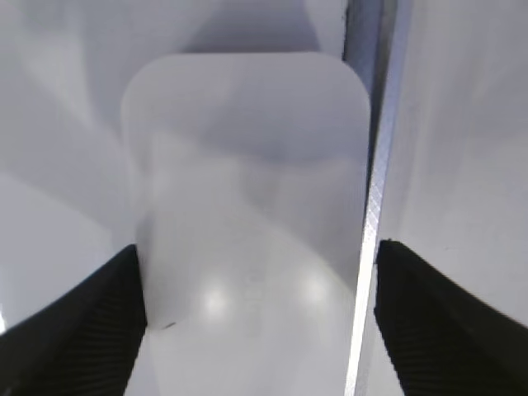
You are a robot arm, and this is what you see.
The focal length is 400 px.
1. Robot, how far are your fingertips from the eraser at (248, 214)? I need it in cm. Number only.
2
